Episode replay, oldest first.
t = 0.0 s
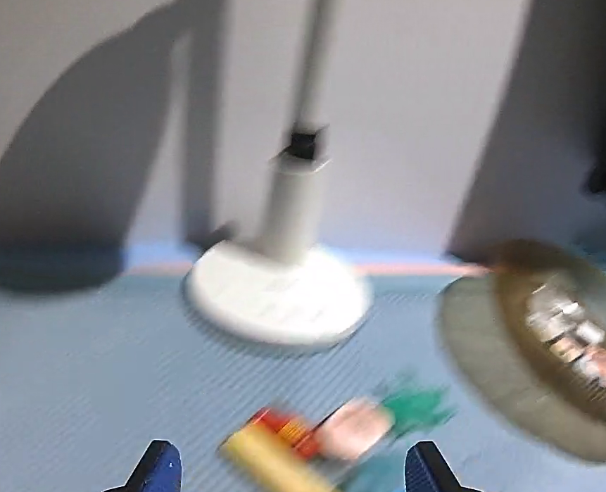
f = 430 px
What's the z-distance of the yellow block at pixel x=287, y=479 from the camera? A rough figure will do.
0.22m
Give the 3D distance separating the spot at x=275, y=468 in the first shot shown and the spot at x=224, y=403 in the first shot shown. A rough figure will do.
0.06m
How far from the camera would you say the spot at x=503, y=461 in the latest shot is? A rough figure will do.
0.26m
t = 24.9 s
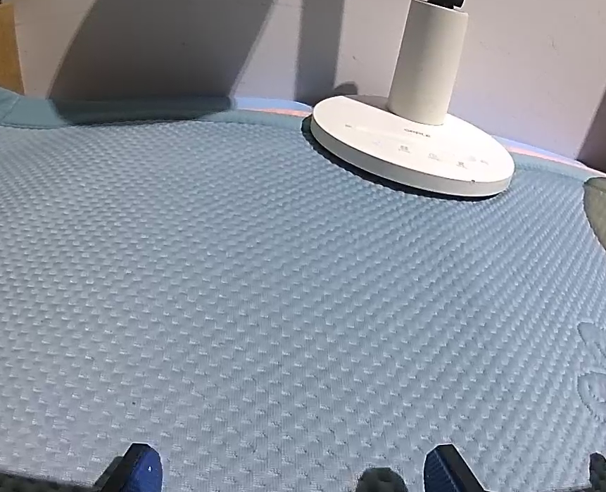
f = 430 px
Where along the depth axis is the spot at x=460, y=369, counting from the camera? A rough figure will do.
0.16m
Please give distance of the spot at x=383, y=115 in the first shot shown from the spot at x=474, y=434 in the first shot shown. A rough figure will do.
0.32m
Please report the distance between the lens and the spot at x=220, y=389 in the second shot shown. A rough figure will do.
0.14m
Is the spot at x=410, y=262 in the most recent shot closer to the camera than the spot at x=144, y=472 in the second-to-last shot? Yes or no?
no
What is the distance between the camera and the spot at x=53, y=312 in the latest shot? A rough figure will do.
0.15m
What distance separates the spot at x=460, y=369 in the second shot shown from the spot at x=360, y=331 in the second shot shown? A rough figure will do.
0.04m
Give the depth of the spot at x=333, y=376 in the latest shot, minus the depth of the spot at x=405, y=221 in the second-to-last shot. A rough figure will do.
-0.36m
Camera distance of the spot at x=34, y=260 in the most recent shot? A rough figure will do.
0.18m
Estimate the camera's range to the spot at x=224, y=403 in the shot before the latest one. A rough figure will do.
0.27m
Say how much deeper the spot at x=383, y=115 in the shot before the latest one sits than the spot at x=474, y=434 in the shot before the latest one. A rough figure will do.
0.15m
